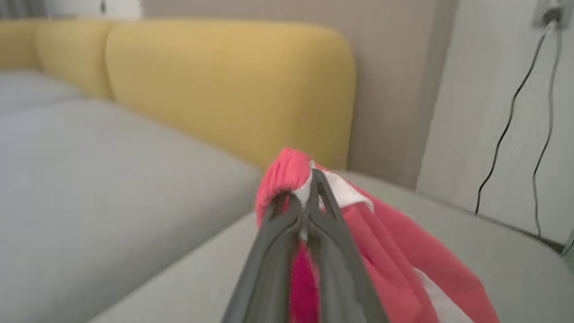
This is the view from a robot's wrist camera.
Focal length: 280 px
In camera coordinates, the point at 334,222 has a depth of 8.1 cm.
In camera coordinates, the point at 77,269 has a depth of 44.0 cm.
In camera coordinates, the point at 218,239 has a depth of 45.7 cm.
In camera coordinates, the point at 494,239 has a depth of 45.3 cm.
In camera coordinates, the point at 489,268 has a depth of 39.3 cm.
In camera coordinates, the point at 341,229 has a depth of 7.8 cm.
